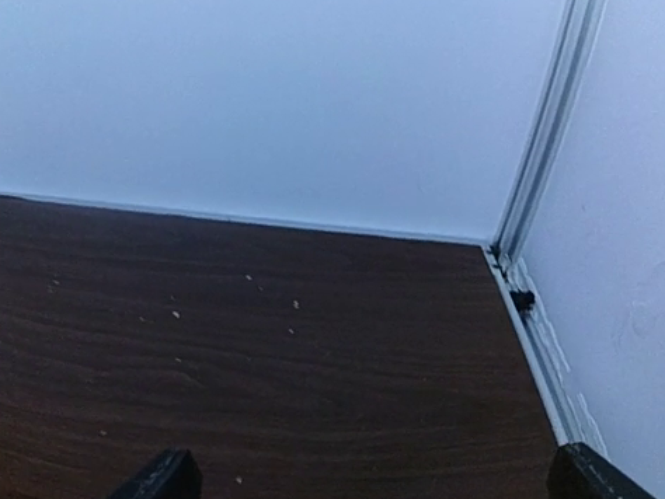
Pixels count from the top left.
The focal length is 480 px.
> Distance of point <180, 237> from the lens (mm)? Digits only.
509
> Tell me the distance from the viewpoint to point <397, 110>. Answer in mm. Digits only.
508
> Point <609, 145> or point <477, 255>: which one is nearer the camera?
point <609, 145>
